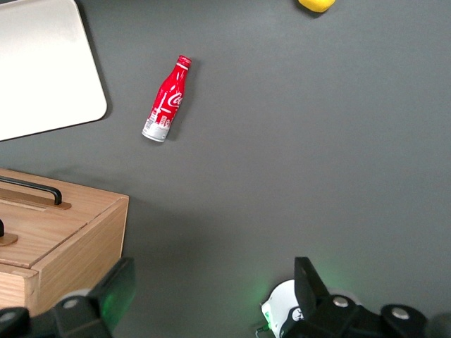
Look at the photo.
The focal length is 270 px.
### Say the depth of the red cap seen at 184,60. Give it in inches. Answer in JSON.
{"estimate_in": 22.2}

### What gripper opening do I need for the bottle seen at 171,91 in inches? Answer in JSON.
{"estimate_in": 1.9}

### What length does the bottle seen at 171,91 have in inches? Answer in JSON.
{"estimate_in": 7.3}

